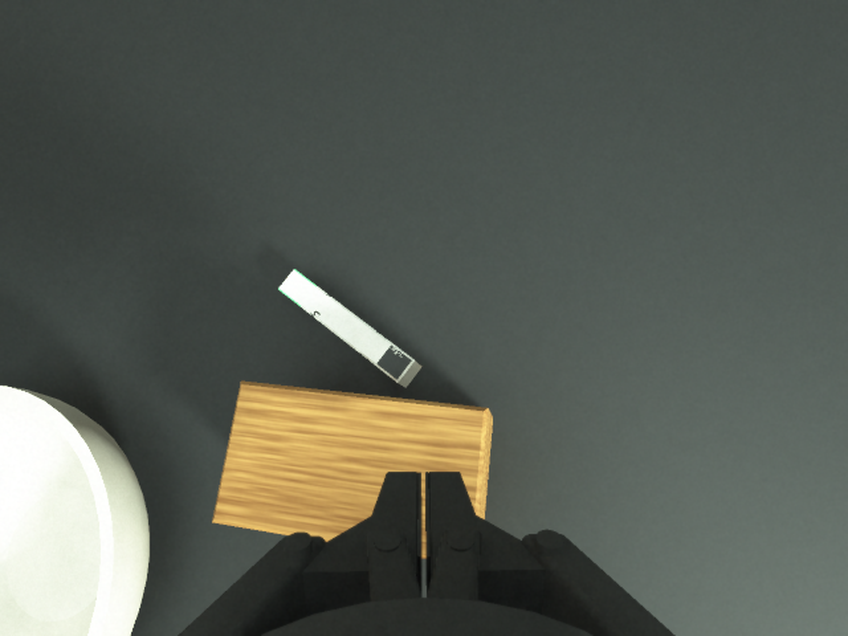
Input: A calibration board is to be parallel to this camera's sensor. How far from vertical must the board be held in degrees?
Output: 73°
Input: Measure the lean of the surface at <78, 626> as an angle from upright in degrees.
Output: 60°
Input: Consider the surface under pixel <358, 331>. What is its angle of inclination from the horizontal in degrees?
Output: 0°
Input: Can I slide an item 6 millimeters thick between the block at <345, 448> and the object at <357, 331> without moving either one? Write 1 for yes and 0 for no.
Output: 1
